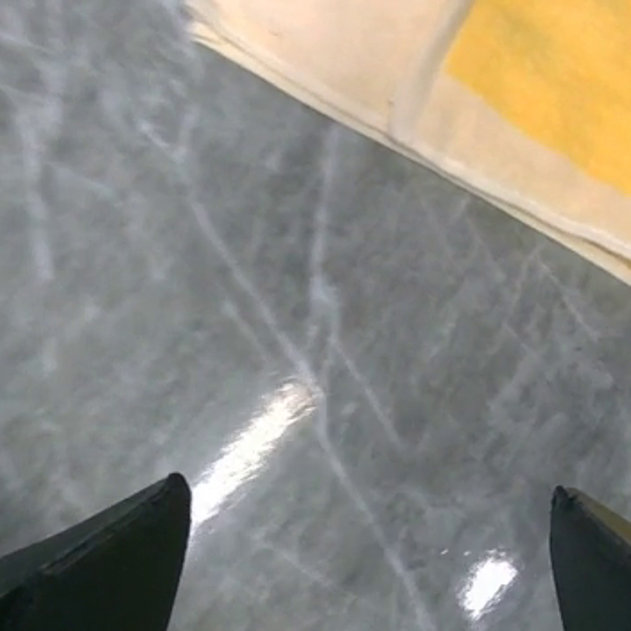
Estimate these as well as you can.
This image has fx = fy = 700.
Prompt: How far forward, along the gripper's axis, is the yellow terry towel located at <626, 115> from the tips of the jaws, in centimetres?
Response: Around 22.7 centimetres.

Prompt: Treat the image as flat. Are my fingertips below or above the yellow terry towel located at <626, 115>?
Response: Below.

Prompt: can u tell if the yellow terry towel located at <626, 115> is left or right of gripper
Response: Right.

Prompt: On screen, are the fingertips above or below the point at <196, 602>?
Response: Above.

